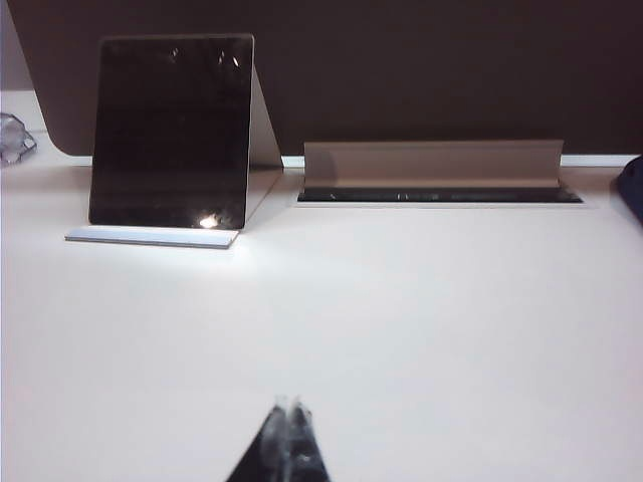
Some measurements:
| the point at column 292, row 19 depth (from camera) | 60 cm |
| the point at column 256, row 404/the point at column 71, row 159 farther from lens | the point at column 71, row 159 |
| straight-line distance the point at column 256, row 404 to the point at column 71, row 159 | 68 cm |
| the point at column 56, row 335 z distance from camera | 37 cm |
